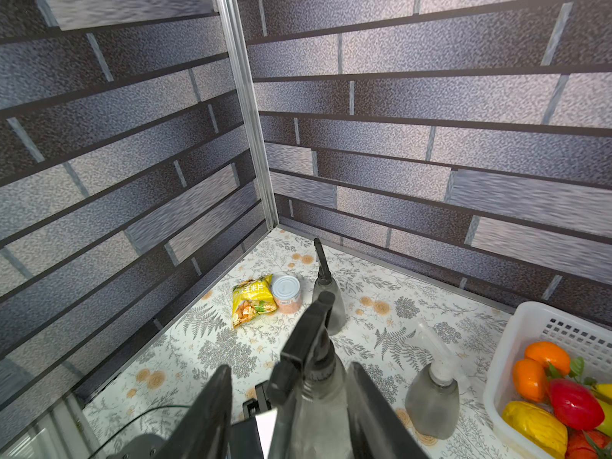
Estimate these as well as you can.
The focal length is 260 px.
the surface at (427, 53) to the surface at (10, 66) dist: 70.6 centimeters
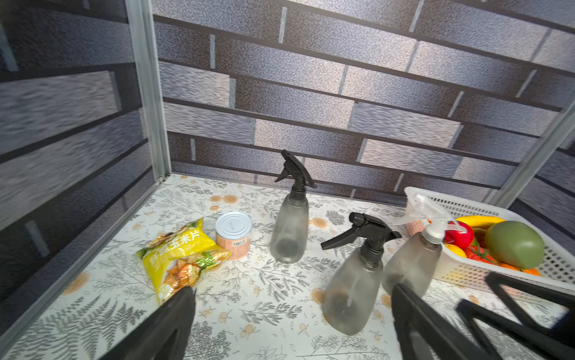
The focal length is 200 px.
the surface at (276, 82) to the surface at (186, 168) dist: 39.6 centimeters
